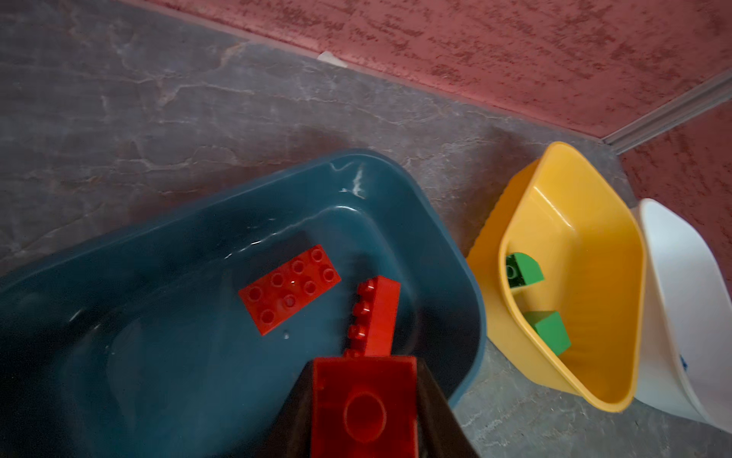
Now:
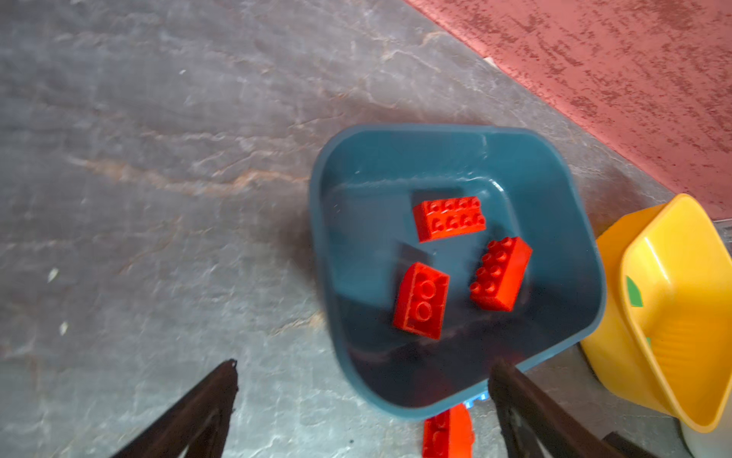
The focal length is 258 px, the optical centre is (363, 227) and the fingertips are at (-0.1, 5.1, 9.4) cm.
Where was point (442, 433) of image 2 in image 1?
out of view
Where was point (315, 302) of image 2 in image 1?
out of view
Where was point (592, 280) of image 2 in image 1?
[468, 300]
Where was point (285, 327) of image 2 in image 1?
out of view
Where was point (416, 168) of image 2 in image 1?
[228, 240]
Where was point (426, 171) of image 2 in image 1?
[246, 235]
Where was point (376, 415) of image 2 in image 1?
out of view
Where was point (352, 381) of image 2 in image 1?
out of view
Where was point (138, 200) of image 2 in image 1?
out of view
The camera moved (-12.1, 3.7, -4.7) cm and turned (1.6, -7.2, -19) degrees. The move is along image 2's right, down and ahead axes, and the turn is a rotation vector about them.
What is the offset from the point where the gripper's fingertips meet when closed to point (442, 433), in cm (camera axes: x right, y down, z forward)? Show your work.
Same point in image 1: out of view, so can't triangulate
Estimated depth ≈ 18.7 cm
Right of the camera ≈ 5.8 cm
Down from the camera ≈ 14.0 cm
From the fingertips = (right, down, depth) - fingertips = (5.8, 14.0, 18.7) - (-0.1, 5.1, 9.4) = (5.9, 8.9, 9.3) cm
Would the fingertips close on that exact spot? no
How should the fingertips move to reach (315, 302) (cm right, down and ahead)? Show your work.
Same point in image 1: out of view, so can't triangulate
Estimated depth ≈ 19.4 cm
Right of the camera ≈ -3.6 cm
Down from the camera ≈ 5.3 cm
From the fingertips = (right, down, depth) - fingertips = (-3.6, 5.3, 19.4) - (-0.1, 5.1, 9.4) = (-3.5, 0.2, 10.0) cm
Would the fingertips close on that exact spot? no
